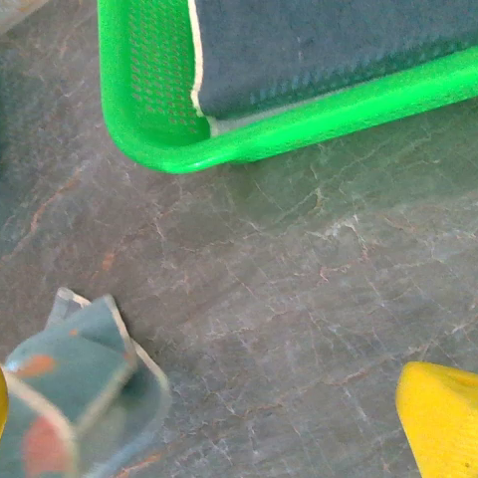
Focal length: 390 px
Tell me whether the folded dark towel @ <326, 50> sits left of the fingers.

No

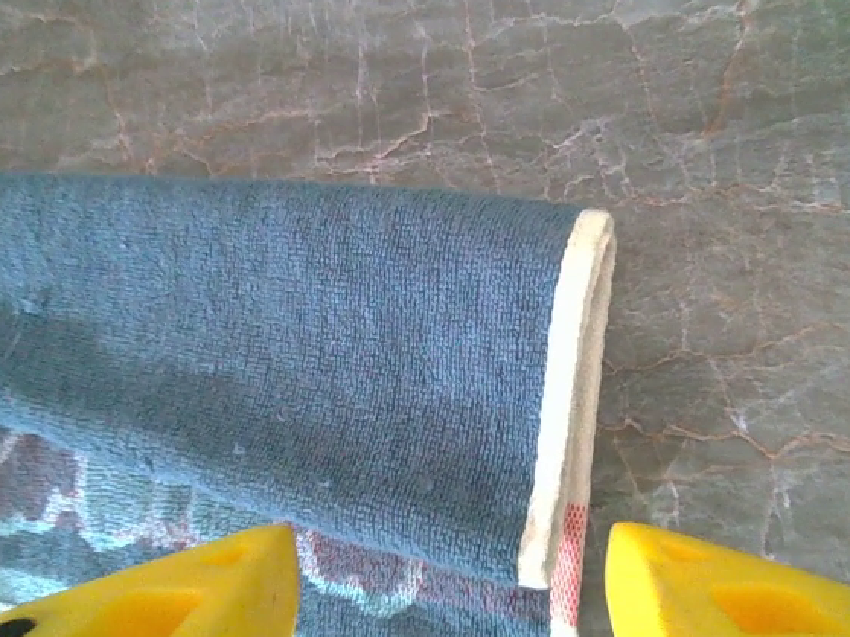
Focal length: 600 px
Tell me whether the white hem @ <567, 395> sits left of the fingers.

No

